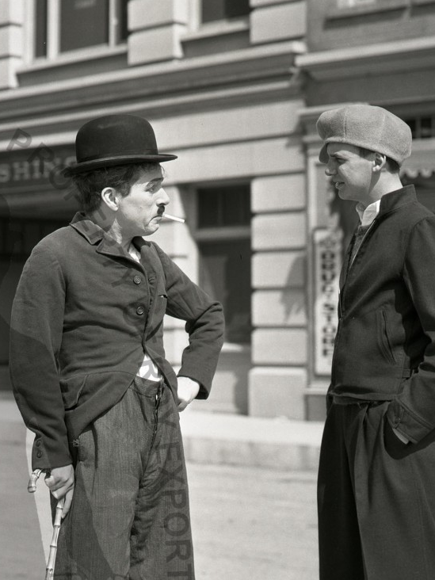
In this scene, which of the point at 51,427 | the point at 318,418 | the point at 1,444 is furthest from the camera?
the point at 318,418

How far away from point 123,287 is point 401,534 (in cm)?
99

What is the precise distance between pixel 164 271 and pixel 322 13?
13.7 meters

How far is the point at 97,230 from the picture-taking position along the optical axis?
3.51 meters

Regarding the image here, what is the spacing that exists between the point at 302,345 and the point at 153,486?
42.3 ft

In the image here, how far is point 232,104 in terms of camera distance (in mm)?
15874

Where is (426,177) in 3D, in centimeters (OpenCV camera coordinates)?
(254, -136, 1608)

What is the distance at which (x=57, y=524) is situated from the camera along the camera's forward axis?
334cm

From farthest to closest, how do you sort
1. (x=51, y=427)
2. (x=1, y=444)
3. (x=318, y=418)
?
(x=318, y=418), (x=1, y=444), (x=51, y=427)

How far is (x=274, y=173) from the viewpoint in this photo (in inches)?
659

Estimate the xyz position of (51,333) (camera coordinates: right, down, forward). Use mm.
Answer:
(-426, 113, 3366)

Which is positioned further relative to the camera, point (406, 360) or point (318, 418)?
point (318, 418)

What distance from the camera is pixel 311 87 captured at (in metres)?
17.0

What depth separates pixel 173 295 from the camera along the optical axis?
3.74 meters

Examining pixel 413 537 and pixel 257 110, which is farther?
pixel 257 110

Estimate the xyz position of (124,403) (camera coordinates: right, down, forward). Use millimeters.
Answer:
(-248, 302, 3460)

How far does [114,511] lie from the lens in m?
3.41

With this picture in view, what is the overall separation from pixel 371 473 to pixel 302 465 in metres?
9.65

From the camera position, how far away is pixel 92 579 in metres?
3.37

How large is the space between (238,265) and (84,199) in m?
12.9

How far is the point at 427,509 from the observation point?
11.4 feet

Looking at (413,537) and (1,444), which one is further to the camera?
(1,444)

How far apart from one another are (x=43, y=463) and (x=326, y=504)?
2.92 feet
